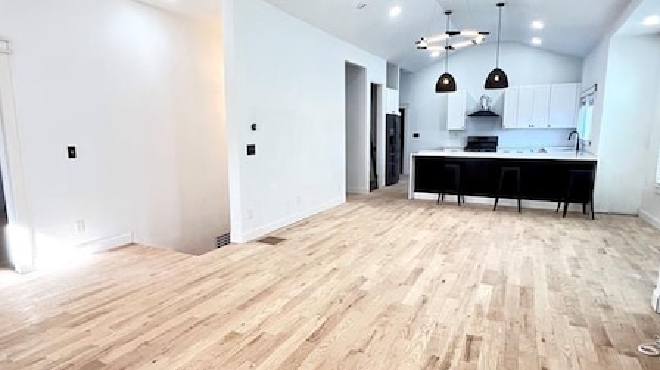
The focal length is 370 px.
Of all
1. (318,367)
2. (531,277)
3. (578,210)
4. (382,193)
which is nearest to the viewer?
(318,367)

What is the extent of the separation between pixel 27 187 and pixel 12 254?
2.54 ft

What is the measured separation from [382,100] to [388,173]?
177cm

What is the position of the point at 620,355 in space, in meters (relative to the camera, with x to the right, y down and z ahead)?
(1.67, 0.99, 2.23)

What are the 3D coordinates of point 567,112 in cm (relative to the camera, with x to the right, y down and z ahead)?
(524, -159, 862)

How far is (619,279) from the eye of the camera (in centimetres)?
342

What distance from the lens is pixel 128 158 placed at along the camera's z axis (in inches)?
165

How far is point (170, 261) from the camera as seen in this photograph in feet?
12.1

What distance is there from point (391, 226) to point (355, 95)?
145 inches

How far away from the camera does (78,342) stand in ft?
7.19

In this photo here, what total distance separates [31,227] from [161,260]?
1.23 metres

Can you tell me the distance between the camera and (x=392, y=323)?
8.31 ft

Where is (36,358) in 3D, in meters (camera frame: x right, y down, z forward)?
(-1.74, 1.03, 2.02)

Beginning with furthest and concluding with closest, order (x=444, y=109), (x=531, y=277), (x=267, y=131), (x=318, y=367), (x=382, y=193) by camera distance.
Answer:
(x=444, y=109), (x=382, y=193), (x=267, y=131), (x=531, y=277), (x=318, y=367)

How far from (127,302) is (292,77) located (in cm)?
367

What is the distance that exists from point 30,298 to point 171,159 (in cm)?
235

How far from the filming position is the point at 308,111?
5.73m

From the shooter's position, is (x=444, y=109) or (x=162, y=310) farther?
(x=444, y=109)

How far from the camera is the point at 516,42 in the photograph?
358 inches

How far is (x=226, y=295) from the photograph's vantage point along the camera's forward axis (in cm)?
291

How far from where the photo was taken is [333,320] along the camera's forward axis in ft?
8.37

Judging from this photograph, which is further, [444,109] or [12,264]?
[444,109]

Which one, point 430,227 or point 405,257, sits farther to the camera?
point 430,227
